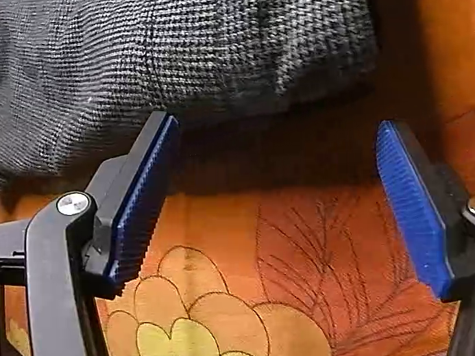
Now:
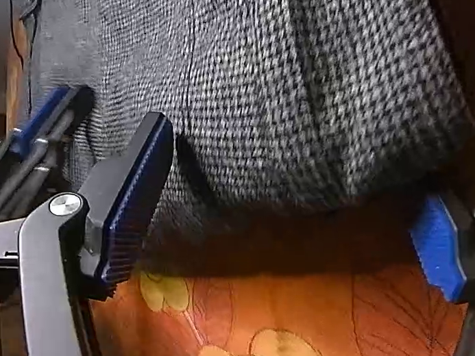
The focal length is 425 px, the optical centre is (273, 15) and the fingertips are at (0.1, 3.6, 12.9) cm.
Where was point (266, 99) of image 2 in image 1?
[224, 14]
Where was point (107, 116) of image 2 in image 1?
[66, 38]
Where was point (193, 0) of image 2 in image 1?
out of view
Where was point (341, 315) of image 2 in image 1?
[246, 234]
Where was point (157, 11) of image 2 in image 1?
out of view
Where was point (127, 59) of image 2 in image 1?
out of view
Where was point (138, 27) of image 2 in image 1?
out of view
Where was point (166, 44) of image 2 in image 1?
out of view
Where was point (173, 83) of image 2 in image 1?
[139, 5]
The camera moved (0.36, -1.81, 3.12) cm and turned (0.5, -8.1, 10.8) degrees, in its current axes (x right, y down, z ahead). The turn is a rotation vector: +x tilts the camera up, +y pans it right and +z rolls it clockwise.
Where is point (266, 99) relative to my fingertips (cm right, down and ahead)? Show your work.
Same point in image 1: (224, 14)
Lens distortion: small
Without the rotation = (224, 14) rotated by (-0.5, 8.1, -10.8) degrees = (285, 21)
Disparity in y = 21 − 99 = -78 px
Pixels from centre = 21 − 15 = 6 px
Depth = (focal length × move down − pixels from centre × move ahead) / disparity = (425 × (-1.81) − 6 × 3.12) / (-78) = (-769.25 − 18.72) / (-78) = -787.97 / (-78) = 10.1 cm
Right of the camera = (x − centre x) × depth / focal length = (266 − 273) × 10.1 / 425 = -0.2 cm
Down from the camera = (y − centre y) × depth / focal length = (99 − 15) × 10.1 / 425 = 2.0 cm
Offset = (right, down, depth) − fingertips = (-0.2, 2.0, 10.1) − (0.1, 3.6, 12.9) = (-0.3, -1.6, -2.8) cm
Would closing now pinch that exact spot? no
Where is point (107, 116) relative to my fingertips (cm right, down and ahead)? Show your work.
Same point in image 1: (66, 38)
Lens distortion: large, but it mostly cancels out here
Without the rotation = (66, 38) rotated by (-0.5, 8.1, -10.8) degrees = (143, 71)
Disparity in y = 71 − 116 = -45 px
Pixels from centre = 71 − 15 = 56 px
Depth = (focal length × move down − pixels from centre × move ahead) / disparity = (425 × (-1.81) − 56 × 3.12) / (-45) = (-769.25 − 174.72) / (-45) = -943.97 / (-45) = 21.0 cm
Right of the camera ≈ -8.8 cm
Down from the camera ≈ 5.4 cm
Offset = (right, down, depth) − fingertips = (-8.8, 5.4, 21.0) − (0.1, 3.6, 12.9) = (-8.9, 1.8, 8.1) cm
Would closing now pinch that exact spot? no
